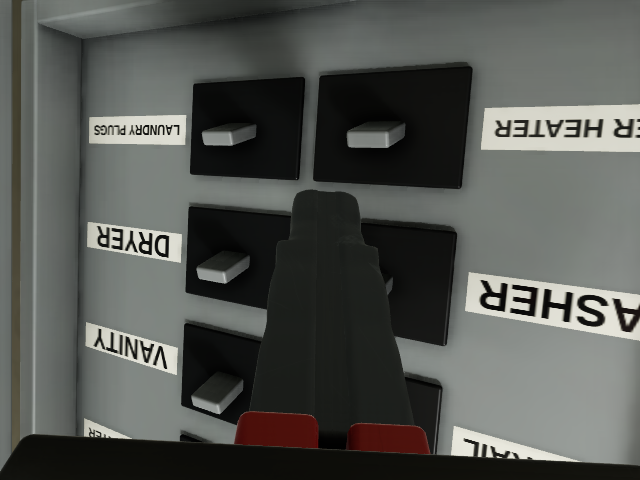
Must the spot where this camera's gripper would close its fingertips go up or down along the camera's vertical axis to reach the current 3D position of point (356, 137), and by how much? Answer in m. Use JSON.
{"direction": "up", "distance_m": 0.031}

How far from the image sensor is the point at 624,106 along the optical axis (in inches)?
6.51

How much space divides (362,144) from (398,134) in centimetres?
1.6

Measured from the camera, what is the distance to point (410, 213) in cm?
20.4

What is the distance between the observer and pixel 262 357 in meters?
0.090

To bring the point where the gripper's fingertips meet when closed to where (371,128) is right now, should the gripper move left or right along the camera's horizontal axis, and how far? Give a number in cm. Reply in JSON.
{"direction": "right", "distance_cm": 1.9}

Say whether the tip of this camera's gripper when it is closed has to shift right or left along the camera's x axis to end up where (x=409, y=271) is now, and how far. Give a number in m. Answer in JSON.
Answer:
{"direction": "right", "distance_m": 0.036}

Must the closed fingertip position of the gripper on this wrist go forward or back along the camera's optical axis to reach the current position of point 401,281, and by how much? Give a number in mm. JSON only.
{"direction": "forward", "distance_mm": 36}

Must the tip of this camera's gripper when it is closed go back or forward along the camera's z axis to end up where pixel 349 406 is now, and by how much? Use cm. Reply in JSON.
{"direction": "back", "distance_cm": 8.7}

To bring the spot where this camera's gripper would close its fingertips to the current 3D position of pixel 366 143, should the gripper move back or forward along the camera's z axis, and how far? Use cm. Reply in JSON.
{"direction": "forward", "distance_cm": 2.1}

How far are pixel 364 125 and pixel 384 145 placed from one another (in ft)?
0.059

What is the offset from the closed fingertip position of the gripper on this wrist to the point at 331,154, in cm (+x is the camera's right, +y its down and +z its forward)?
(0.4, -2.9, 4.9)

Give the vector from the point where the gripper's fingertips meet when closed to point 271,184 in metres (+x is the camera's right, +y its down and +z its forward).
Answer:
(-0.026, -0.018, 0.068)

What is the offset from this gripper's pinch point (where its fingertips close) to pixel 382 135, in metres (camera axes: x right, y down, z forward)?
(0.022, -0.031, 0.016)

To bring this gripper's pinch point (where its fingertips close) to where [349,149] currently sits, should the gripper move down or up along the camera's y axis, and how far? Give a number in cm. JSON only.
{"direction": "up", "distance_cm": 3.1}

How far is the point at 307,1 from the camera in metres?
0.213

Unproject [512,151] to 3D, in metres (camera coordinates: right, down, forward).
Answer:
(0.074, -0.034, 0.184)

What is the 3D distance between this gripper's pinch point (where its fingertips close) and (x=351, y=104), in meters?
0.067

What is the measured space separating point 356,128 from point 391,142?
0.016m

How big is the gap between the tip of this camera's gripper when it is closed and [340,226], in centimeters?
2.9
